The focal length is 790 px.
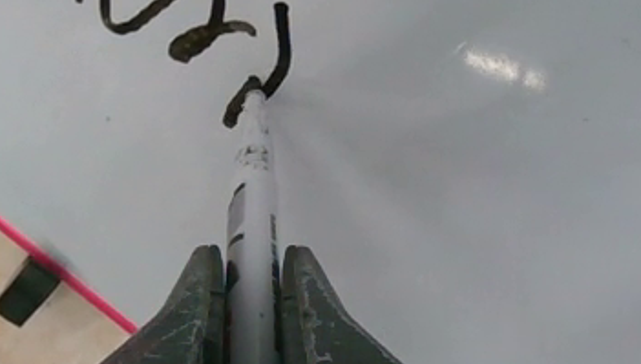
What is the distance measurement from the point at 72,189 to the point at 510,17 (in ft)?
0.486

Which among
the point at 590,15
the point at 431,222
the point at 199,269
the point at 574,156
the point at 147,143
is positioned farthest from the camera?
the point at 147,143

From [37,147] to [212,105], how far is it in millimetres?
69

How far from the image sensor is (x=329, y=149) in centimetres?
19.5

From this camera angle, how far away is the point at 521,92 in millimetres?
165

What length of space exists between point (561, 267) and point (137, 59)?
0.382 ft

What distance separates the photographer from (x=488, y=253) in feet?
0.646

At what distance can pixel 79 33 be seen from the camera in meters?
0.201

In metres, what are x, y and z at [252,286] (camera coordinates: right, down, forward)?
(-0.010, 0.015, 0.113)

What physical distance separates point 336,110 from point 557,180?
0.052m

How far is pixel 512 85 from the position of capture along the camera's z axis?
0.540ft

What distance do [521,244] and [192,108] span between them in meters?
0.089

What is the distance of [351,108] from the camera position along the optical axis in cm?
18.4

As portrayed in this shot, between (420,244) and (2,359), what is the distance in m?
0.188

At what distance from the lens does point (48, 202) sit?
0.251m

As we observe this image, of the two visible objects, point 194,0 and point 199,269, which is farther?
point 194,0

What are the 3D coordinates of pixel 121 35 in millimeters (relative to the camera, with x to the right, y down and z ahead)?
(-51, -37, 197)

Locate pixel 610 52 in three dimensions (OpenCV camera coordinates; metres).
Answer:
(0.055, -0.025, 0.152)

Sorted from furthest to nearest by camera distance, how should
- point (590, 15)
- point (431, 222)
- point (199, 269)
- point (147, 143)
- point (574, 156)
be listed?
point (147, 143) > point (431, 222) > point (574, 156) > point (590, 15) > point (199, 269)

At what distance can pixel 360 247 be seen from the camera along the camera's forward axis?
0.212m

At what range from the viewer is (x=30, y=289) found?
269mm

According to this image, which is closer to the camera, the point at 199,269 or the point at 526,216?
the point at 199,269

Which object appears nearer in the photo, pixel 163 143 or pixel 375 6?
pixel 375 6
